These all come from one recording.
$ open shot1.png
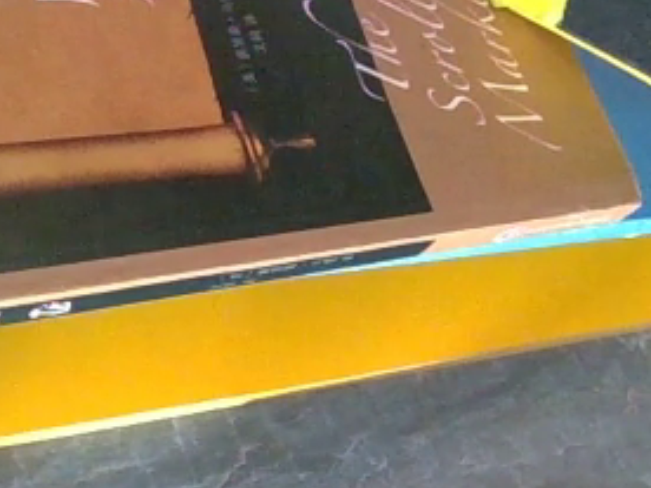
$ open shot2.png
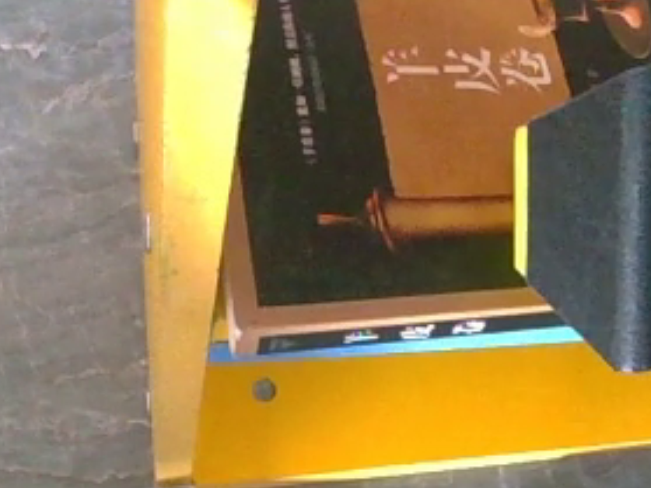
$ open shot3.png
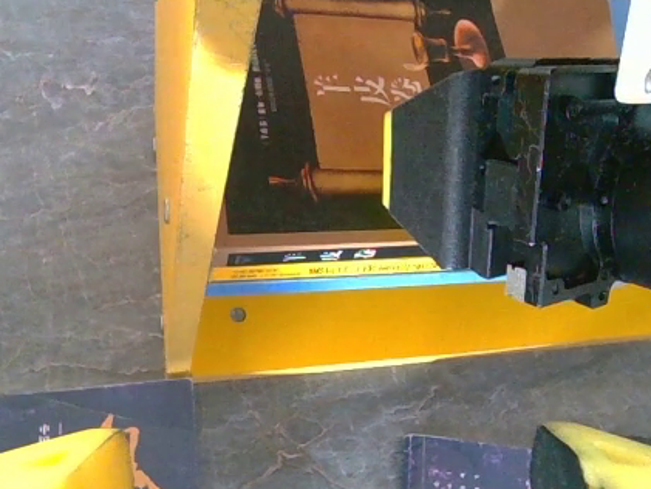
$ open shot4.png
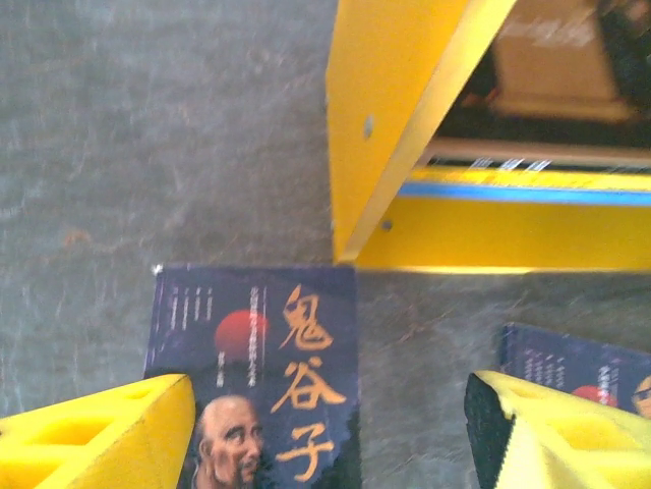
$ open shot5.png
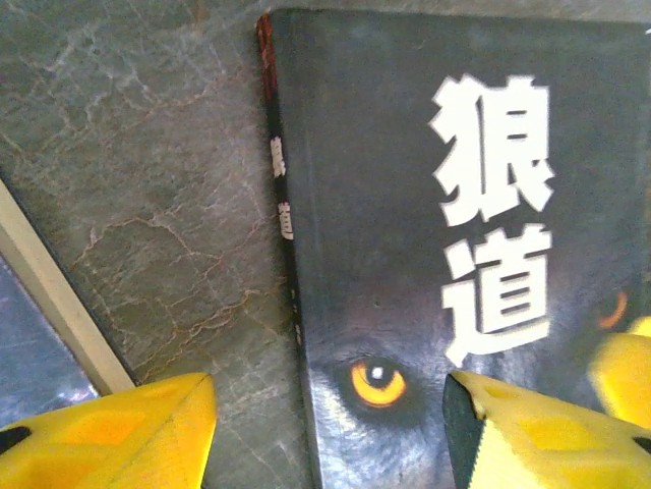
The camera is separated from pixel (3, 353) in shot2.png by 36.8 cm.
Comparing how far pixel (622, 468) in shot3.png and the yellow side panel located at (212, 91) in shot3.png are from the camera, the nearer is pixel (622, 468) in shot3.png.
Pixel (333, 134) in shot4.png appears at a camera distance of 33.3 cm.
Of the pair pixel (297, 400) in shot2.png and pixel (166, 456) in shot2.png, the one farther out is pixel (297, 400) in shot2.png.
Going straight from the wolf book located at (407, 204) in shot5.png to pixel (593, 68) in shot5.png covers 8.9 cm.
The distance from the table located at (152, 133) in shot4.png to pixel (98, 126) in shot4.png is 4.5 cm.
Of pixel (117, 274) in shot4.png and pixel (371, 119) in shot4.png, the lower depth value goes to pixel (371, 119) in shot4.png.
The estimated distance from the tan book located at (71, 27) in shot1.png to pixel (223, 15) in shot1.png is 3.5 cm.
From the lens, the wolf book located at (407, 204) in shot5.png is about 12.1 cm away.
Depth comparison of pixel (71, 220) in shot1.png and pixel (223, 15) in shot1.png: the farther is pixel (223, 15) in shot1.png.
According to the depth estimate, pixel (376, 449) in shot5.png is 12.6 cm from the camera.
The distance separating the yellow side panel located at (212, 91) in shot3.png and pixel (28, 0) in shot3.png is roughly 40.1 cm.
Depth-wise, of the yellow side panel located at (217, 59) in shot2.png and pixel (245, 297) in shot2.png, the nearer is the yellow side panel located at (217, 59) in shot2.png.
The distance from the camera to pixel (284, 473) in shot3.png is 34.2 cm.
